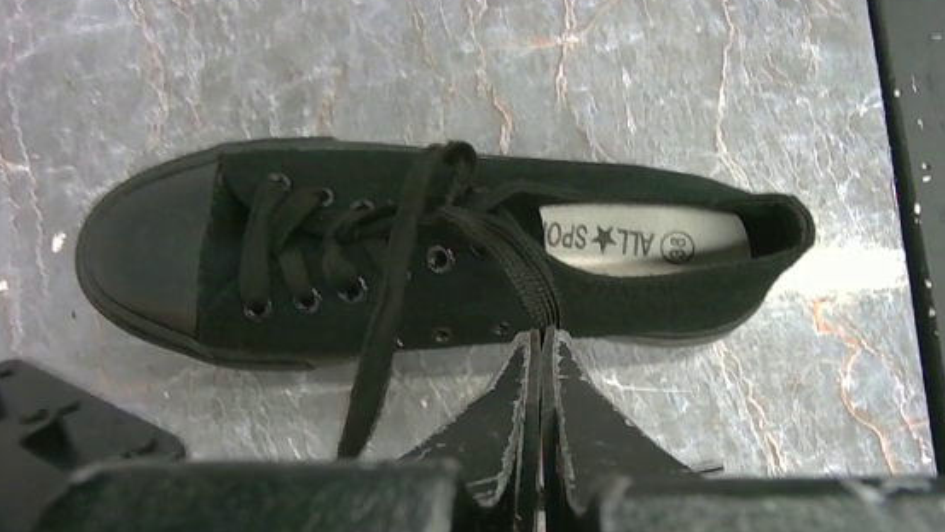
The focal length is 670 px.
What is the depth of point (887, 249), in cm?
27.6
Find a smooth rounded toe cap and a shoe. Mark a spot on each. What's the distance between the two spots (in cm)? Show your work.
Smooth rounded toe cap: at (140, 242), depth ~ 22.6 cm
Shoe: at (277, 253), depth ~ 22.3 cm
Offset across the image ~ 4.8 cm
Depth offset = 22.6 - 22.3 = 0.3 cm
Straight-line distance = sqrt(offset across the image**2 + depth offset**2) = sqrt(4.8**2 + 0.3**2) = 4.8 cm
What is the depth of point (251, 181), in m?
0.236
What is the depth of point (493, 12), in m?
0.301
